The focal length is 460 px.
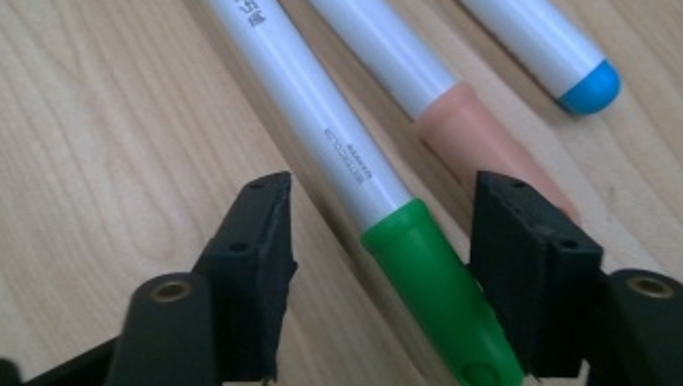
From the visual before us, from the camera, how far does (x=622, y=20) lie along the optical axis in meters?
0.135

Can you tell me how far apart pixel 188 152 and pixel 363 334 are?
0.065 meters

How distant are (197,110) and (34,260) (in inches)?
2.12

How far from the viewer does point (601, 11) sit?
135mm

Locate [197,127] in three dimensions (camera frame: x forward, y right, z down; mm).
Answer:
(121, -38, -17)

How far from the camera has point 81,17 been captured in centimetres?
12.3

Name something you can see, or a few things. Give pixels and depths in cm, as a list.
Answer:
- green marker (321, 148): 11.1 cm
- peach marker (395, 58): 11.1 cm

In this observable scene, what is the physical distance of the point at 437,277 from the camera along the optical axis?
100mm

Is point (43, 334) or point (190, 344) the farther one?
point (43, 334)

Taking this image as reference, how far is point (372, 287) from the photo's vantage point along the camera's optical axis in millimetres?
118

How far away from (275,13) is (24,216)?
80 millimetres

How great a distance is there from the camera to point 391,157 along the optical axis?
124 mm

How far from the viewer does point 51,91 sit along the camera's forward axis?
12.0cm

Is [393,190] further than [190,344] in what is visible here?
Yes

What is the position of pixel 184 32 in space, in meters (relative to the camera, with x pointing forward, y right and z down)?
(0.125, -0.043, -0.044)

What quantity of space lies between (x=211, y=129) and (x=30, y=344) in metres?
0.067

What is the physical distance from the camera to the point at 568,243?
0.222 ft
